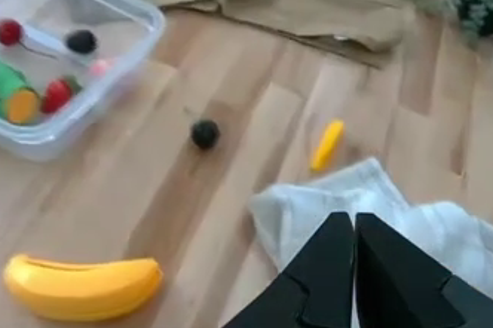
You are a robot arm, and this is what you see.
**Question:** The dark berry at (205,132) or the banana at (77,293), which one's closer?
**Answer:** The banana is nearer the lens.

